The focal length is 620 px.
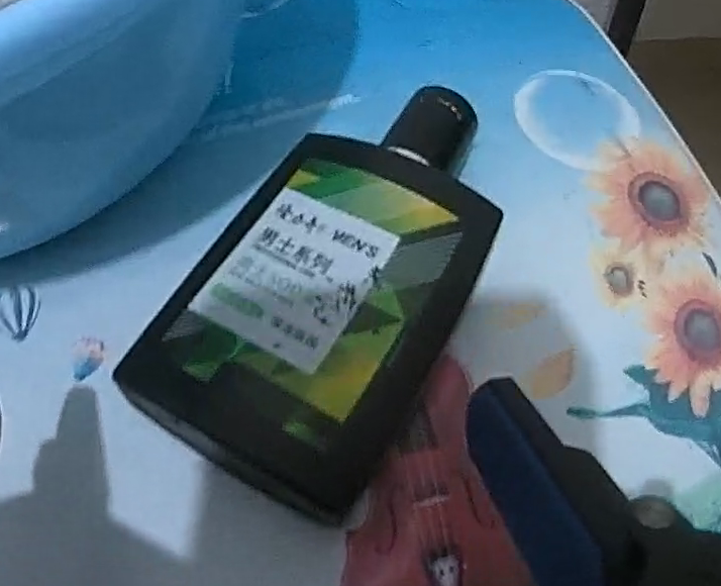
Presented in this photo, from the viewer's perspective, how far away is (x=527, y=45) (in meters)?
0.222

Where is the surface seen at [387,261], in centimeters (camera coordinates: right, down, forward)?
(0.6, -0.7, 14.2)

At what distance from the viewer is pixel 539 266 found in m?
0.170

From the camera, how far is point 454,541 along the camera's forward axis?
0.131 m

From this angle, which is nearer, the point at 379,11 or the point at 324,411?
the point at 324,411

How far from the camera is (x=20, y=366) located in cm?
14.6

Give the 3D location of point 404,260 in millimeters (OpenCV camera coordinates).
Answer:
(10, -7, 142)

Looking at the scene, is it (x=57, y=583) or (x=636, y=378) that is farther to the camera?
(x=636, y=378)

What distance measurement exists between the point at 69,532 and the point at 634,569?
0.384 feet

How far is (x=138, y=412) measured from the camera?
0.143 m

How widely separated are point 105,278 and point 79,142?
4.5 cm

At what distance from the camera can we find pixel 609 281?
167 millimetres

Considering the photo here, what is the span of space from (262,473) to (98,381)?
5.8 centimetres

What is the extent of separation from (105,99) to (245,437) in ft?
0.264

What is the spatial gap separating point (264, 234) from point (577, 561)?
100 millimetres

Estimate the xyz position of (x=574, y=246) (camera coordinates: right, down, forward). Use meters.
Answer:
(0.063, -0.012, 0.173)

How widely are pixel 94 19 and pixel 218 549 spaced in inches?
4.33

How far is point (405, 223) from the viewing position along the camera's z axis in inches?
5.78

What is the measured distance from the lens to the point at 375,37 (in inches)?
8.73

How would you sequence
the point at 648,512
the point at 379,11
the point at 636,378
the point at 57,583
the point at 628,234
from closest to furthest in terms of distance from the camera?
the point at 648,512 → the point at 57,583 → the point at 636,378 → the point at 628,234 → the point at 379,11

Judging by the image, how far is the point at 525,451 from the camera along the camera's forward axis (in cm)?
9.6

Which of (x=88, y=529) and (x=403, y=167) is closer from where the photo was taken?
(x=88, y=529)

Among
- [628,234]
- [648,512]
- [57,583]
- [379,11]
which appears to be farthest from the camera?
[379,11]
